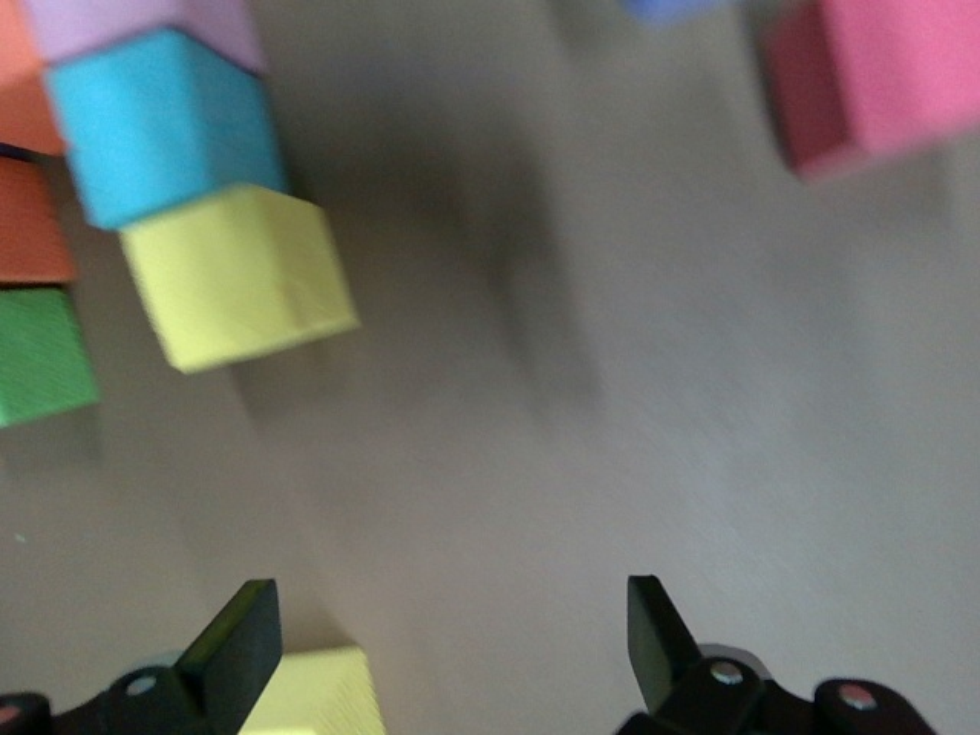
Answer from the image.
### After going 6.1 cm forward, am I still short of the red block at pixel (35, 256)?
Yes

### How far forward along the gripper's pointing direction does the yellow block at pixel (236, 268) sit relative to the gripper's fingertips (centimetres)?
7.3 cm

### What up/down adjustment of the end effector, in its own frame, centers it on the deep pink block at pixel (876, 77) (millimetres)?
151 mm up

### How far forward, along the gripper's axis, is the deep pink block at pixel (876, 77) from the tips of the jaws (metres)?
0.044 m

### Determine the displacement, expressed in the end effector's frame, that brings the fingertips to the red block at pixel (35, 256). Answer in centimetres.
21.1 cm left, 10.0 cm up, 13.6 cm forward

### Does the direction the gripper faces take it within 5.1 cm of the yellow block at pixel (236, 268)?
No

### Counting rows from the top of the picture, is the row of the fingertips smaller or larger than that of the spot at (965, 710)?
Smaller

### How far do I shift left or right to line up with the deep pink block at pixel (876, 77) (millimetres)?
136 mm right

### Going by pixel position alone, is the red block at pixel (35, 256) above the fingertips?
Yes

